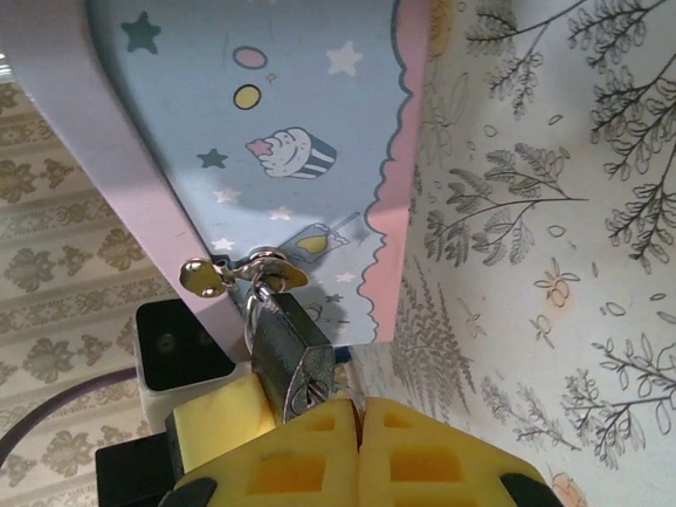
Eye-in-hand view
What distance is the padlock at (291, 357) from the camera at?
12.0 centimetres

Say the depth of the spot at pixel (395, 375).
33.7 centimetres

Find the distance between the spot at pixel (118, 317) and the camera.
72.1 centimetres

